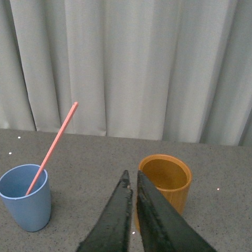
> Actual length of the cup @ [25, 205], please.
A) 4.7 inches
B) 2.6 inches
A)
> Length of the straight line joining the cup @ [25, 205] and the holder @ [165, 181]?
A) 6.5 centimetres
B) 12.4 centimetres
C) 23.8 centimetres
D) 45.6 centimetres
C)
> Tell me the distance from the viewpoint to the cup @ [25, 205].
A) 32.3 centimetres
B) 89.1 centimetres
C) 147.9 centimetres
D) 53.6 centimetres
A)
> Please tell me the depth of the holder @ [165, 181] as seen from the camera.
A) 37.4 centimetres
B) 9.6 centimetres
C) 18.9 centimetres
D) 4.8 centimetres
A)
